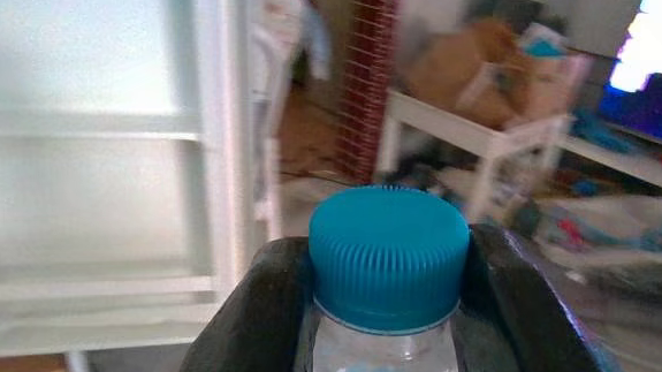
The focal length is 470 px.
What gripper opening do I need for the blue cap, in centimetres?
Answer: Approx. 2.7 centimetres.
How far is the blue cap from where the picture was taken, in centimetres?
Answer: Approx. 7.9 centimetres.
